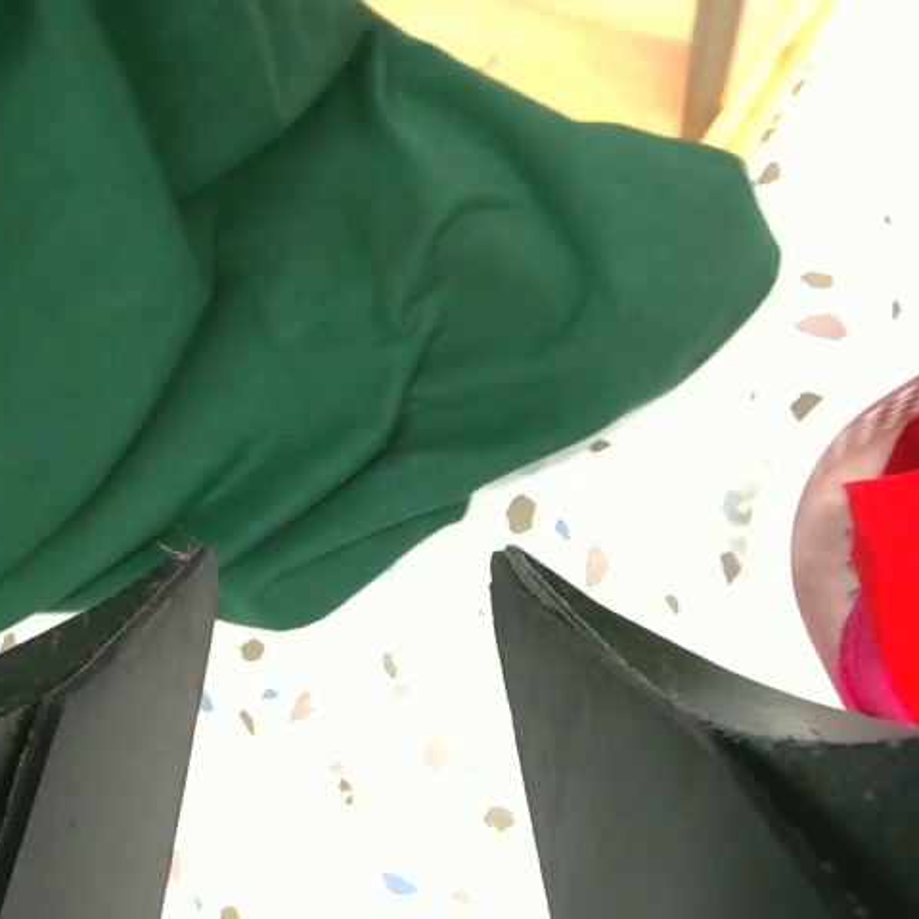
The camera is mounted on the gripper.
### Is the separation between the red garment at 900,508 and the tool tip below 100 mm?
no

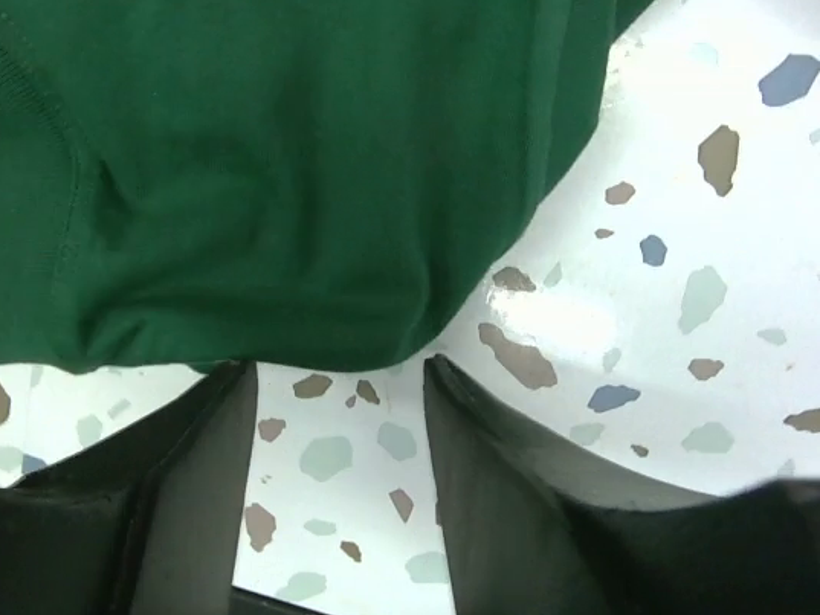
### Is the separation between the t-shirt at 139,142 and the tool tip below 30 mm?
no

